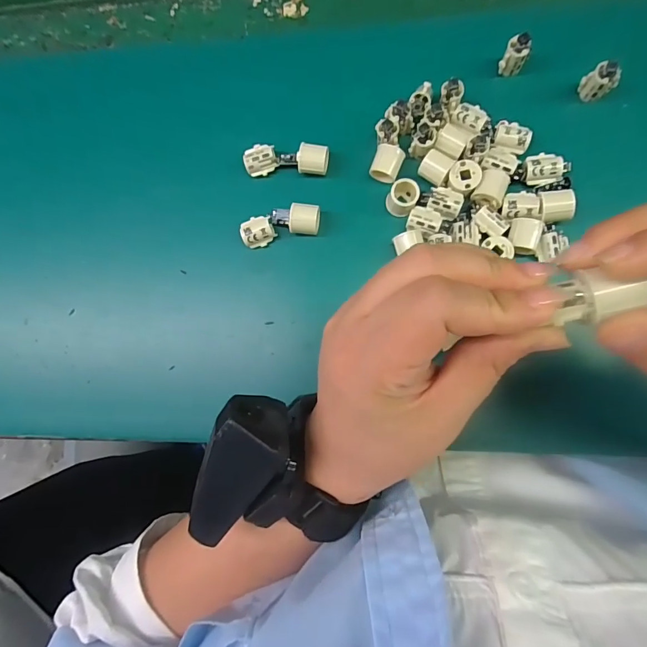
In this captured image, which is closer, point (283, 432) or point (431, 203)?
point (283, 432)

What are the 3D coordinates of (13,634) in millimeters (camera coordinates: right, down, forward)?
(-250, 250, 328)

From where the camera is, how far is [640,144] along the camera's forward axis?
0.987 ft

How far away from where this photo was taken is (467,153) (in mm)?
266

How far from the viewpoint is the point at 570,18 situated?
0.288 m

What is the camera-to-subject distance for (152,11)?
12.92 inches

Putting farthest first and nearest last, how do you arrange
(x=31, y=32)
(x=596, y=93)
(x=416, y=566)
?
(x=31, y=32) → (x=596, y=93) → (x=416, y=566)

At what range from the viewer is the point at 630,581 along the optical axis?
155 millimetres

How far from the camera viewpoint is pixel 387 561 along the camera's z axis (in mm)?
165

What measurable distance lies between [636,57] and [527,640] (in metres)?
0.360

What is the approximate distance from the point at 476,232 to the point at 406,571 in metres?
0.200

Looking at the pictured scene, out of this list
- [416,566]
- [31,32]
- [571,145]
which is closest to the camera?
[416,566]

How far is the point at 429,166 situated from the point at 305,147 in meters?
0.084

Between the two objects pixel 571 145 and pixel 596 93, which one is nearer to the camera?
pixel 596 93

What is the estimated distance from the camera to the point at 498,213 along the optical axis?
0.264m

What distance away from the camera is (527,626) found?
0.462ft

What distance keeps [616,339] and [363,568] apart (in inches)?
5.01

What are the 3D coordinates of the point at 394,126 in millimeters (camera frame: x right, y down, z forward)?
(46, -129, 267)

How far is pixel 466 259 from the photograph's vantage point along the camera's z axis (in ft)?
0.463

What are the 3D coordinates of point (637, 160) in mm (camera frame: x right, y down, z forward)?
(233, -121, 302)

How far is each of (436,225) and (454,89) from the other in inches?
3.46

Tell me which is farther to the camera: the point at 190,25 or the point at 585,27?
the point at 190,25

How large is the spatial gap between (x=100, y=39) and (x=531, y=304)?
39.2 centimetres
